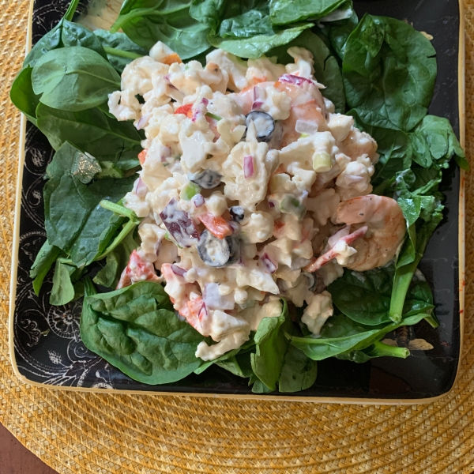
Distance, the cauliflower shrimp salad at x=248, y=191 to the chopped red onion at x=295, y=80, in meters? 0.066 meters.
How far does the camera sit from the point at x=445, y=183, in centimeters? 34.6 centimeters.
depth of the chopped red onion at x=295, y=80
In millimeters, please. 343 millimeters.
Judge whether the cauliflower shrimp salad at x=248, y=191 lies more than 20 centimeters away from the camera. Yep.
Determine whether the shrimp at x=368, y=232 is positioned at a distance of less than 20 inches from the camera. Yep.
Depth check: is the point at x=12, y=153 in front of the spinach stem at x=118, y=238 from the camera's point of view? Nope.
